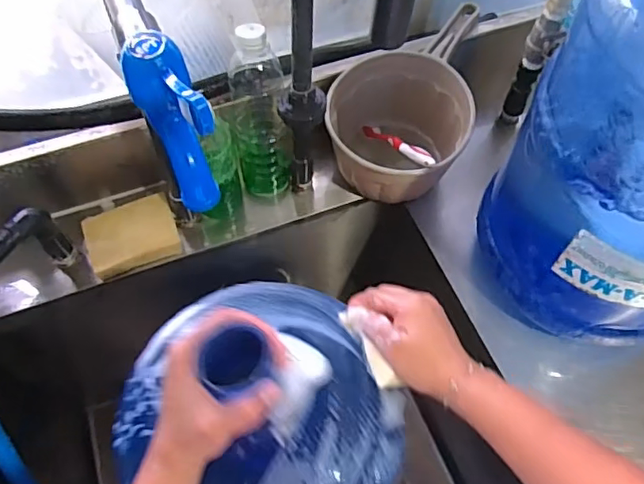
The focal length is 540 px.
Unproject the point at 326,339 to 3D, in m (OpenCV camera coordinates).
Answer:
(0.004, 0.088, 0.492)

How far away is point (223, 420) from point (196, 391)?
0.027m

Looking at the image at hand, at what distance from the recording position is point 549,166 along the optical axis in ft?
1.500

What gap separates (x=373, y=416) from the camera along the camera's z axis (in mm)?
461

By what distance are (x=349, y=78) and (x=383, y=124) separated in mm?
79

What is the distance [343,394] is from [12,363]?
0.416 metres

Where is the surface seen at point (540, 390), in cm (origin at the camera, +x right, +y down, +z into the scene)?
(22.8, 15.5, 56.7)

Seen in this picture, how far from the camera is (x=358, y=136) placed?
0.730 meters

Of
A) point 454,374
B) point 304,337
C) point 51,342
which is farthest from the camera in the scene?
point 51,342

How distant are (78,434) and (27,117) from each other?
40.1cm

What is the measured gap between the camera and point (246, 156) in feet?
2.193

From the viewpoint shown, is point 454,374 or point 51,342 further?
point 51,342

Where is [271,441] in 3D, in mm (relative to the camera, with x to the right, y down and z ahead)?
(-40, 156, 426)

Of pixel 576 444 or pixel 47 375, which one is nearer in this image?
pixel 576 444

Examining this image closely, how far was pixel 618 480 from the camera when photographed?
0.356m

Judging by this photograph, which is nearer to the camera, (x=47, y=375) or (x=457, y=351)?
(x=457, y=351)

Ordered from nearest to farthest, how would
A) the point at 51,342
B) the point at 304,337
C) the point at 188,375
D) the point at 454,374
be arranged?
the point at 188,375 → the point at 454,374 → the point at 304,337 → the point at 51,342

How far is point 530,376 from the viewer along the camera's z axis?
1.883 ft

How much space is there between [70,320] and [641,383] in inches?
26.47

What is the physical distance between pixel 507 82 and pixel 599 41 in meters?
0.419

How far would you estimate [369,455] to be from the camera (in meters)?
0.447

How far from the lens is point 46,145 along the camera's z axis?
60.3cm

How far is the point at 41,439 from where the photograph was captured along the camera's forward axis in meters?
0.675
